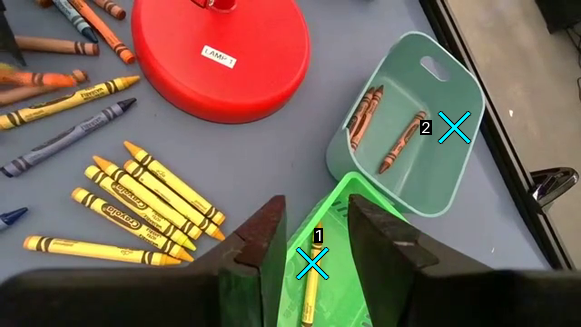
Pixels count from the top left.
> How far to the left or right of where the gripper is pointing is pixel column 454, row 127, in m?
right: 0.149 m
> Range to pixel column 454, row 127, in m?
roughly 0.289 m
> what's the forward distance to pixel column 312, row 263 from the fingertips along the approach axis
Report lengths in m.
roughly 0.097 m
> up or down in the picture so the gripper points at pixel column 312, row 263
down
